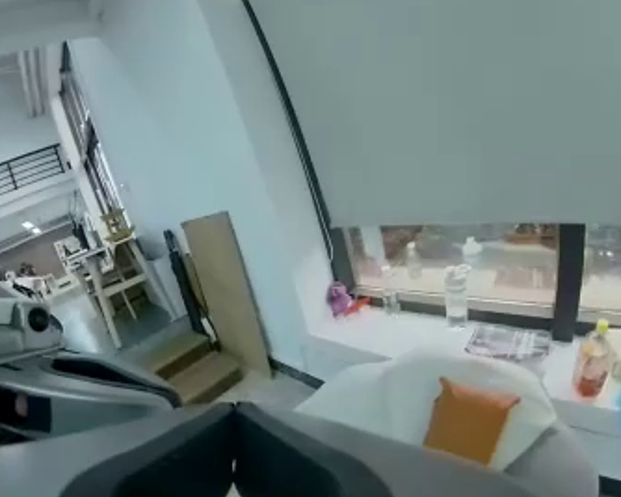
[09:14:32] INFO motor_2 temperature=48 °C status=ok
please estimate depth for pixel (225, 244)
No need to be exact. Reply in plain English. 58 inches or so.
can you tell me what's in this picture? it's a tilted view of a bright indoor space with a white chair holding an orange-brown cushion, a window ledge with bottles on it, a big grey blind, and dark grey equipment in the foreground.
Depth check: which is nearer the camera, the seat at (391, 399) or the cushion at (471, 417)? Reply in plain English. The cushion is closer to the camera.
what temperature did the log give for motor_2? 48 °C
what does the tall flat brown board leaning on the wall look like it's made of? it looks like wood or something similar.
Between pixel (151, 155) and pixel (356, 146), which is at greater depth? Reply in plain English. Pixel (151, 155) is more distant.
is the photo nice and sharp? not really, it's a bit soft and blurry, especially in the background.
